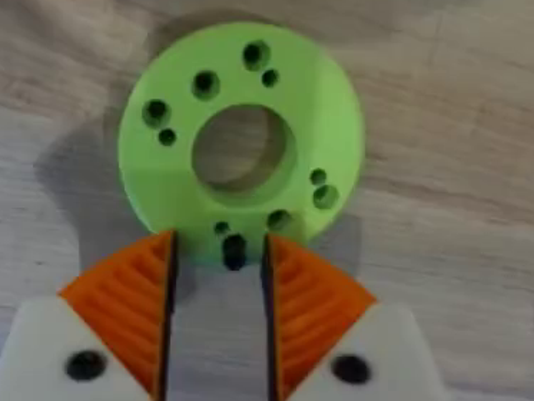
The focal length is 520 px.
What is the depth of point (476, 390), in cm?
26.6
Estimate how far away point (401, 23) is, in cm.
19.8
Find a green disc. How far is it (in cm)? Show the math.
Pixel: (241, 63)
Edge pixels: (119, 143), (362, 143)
Size in pixels = 362 - 119 = 243 px
Physical size ≈ 9.5 cm
Distance = focal length · physical size / size in pixels = 520 · 9.5 / 243 = 20.3 cm
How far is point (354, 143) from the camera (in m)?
0.208
